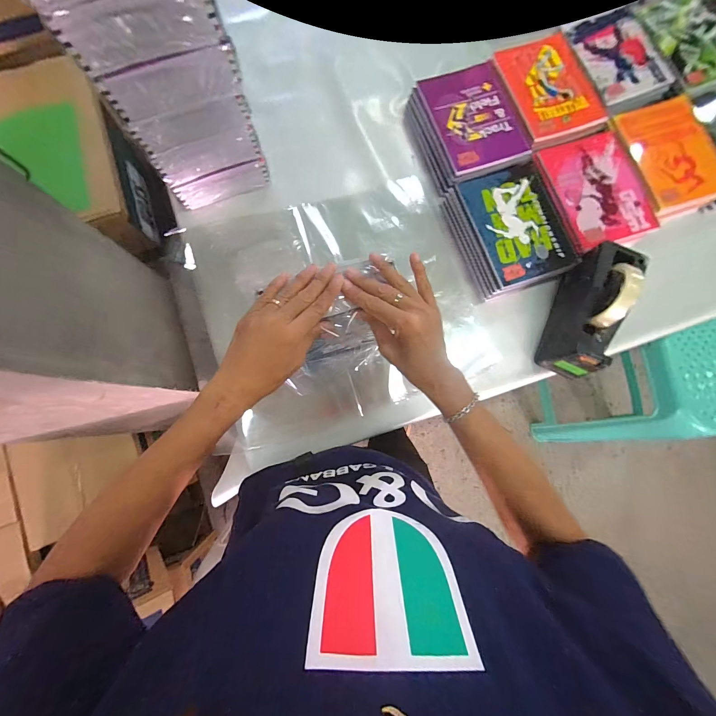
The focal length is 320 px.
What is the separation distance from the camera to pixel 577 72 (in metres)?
0.573

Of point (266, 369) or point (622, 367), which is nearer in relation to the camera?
point (266, 369)

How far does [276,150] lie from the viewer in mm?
569

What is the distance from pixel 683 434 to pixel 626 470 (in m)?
0.557

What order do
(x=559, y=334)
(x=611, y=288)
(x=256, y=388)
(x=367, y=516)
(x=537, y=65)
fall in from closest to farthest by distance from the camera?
1. (x=367, y=516)
2. (x=256, y=388)
3. (x=611, y=288)
4. (x=559, y=334)
5. (x=537, y=65)

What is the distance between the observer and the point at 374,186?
592mm

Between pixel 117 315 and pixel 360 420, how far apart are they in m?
0.417

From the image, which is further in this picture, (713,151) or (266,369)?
(713,151)

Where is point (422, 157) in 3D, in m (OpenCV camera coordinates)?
(0.118, -0.364, 0.582)

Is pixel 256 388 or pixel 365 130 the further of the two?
pixel 365 130

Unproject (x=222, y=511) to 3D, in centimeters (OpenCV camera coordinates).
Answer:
(-22.6, 25.7, 53.6)

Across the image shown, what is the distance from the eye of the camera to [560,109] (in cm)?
56.0

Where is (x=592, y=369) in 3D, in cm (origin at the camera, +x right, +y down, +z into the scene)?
(34.4, 1.6, 47.0)

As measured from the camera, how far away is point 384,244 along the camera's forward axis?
0.575 meters

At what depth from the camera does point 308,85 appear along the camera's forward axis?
585 mm

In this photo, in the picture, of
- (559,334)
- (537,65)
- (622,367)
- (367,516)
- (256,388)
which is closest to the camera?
(367,516)

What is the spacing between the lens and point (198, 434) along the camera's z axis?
30.7 centimetres

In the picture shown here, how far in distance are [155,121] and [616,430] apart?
1311 millimetres

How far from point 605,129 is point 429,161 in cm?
30.6

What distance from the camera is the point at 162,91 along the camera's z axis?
1.267ft

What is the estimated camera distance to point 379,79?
63.0 centimetres

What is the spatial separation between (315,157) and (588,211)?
0.480 meters

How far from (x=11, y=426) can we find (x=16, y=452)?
580mm
